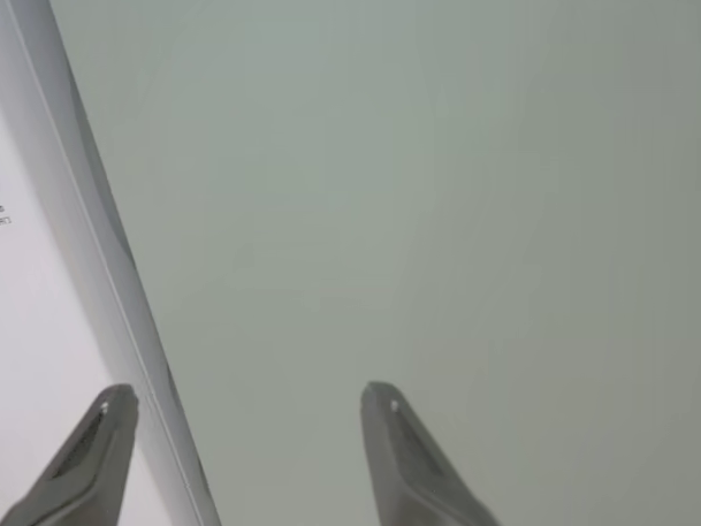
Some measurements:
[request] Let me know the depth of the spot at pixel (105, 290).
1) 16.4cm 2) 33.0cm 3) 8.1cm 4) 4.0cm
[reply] 2
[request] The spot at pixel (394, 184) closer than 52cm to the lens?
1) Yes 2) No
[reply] 1
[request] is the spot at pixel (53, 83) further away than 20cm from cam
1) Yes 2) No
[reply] 1
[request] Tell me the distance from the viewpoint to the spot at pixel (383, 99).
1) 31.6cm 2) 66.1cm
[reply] 1
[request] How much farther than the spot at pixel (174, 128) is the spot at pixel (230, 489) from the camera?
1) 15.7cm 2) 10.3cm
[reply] 2
